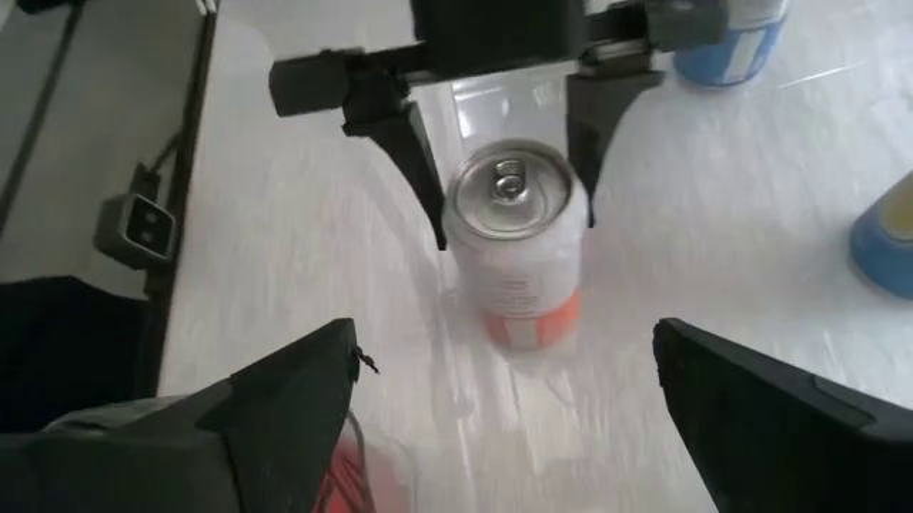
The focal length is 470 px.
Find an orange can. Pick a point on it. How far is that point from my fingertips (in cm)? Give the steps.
Where the fingertips would meet: pixel (506, 338), depth: about 10.9 cm
Orange can: pixel (517, 244), depth: about 20.0 cm
Ahead = object depth - fingertip depth = 20.0 - 10.9 = 9.1 cm
Right of the fingertips: about 1.3 cm
Down from the fingertips: about -2.5 cm
Total distance = sqrt(ahead^2 + right^2 + down^2) = sqrt(9.1^2 + 1.3^2 + (-2.5)^2) = 9.5 cm
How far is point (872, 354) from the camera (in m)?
0.263
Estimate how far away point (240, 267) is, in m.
0.369
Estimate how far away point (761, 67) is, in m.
0.339
